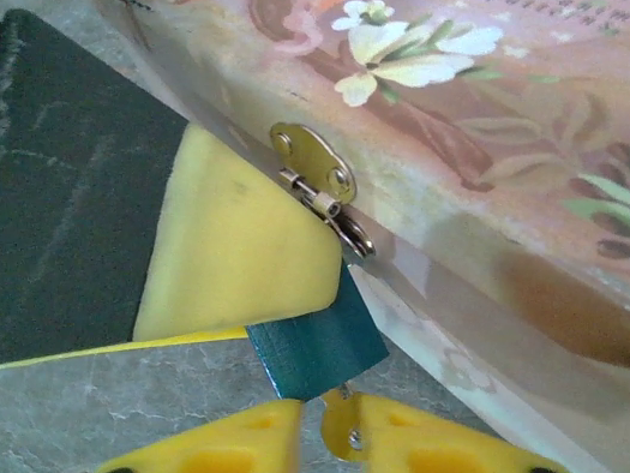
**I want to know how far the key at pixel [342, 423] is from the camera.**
approx. 9.4 cm

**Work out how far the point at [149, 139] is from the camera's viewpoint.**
approx. 7.5 cm

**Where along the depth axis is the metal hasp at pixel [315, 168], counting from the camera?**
approx. 9.2 cm

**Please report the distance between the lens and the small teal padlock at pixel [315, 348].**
approx. 9.3 cm

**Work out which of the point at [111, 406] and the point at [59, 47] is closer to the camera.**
the point at [59, 47]

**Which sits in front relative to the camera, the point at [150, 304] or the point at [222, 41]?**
the point at [150, 304]

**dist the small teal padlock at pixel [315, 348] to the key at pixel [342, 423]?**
approx. 1.7 cm

